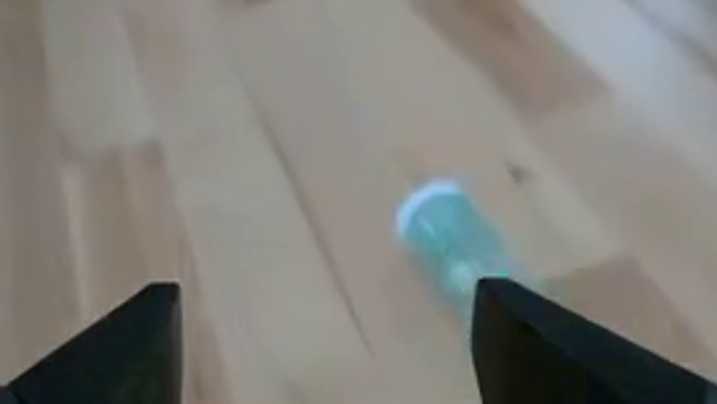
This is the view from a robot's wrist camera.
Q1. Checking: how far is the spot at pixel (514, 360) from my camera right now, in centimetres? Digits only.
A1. 10

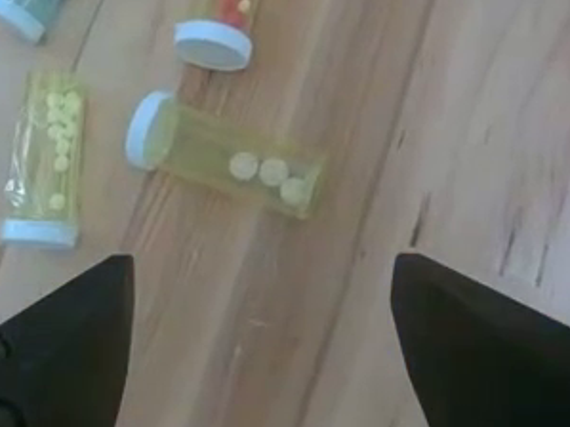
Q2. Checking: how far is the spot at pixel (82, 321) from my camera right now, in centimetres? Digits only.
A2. 8

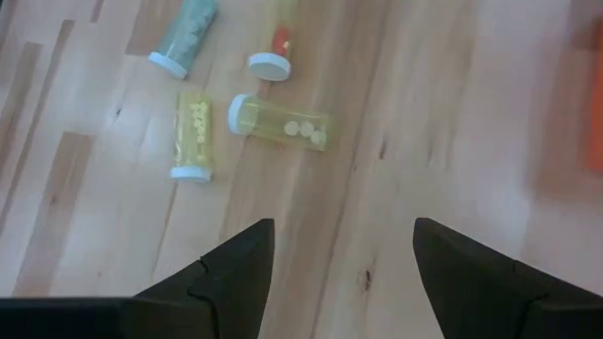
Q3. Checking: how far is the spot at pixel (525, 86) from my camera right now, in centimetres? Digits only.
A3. 18

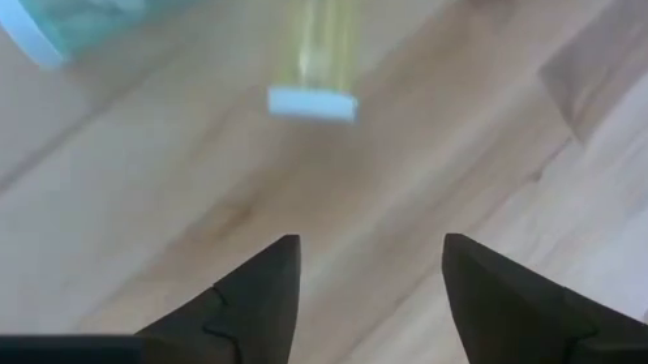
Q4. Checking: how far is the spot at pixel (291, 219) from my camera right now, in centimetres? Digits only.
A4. 15

